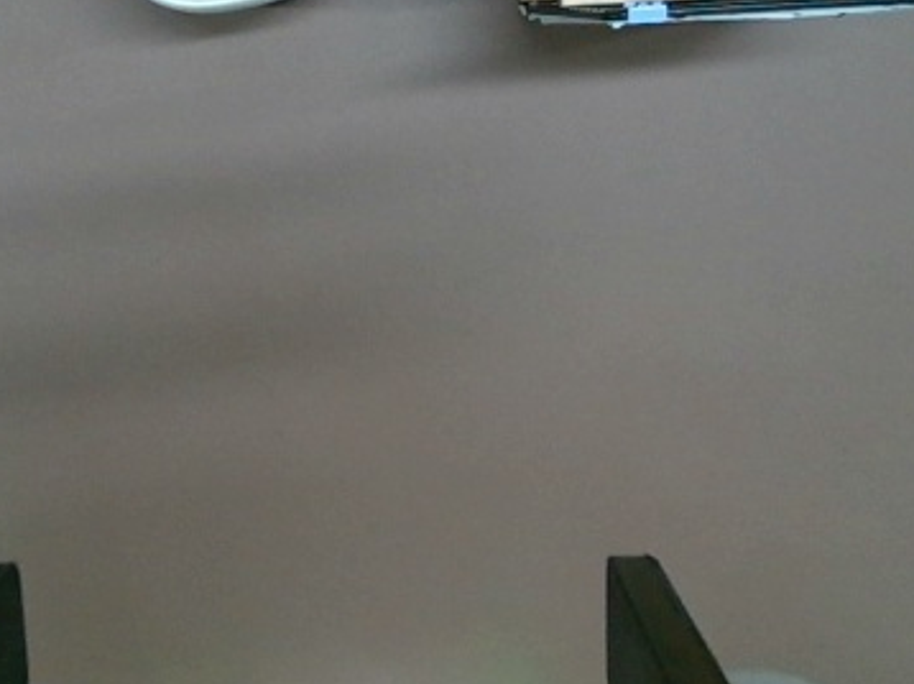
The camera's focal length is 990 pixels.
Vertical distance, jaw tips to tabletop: 20.2 inches
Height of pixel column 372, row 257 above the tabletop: 0.0 inches
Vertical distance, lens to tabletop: 25.7 inches
